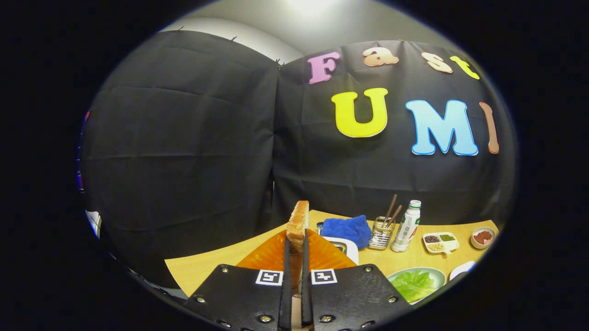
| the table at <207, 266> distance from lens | 276 millimeters. |
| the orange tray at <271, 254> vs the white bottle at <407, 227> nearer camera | The orange tray. |
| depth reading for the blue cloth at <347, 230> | 433 millimeters. |
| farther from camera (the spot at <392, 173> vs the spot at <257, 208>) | The spot at <257, 208>. |
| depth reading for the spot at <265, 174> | 1041 millimeters. |
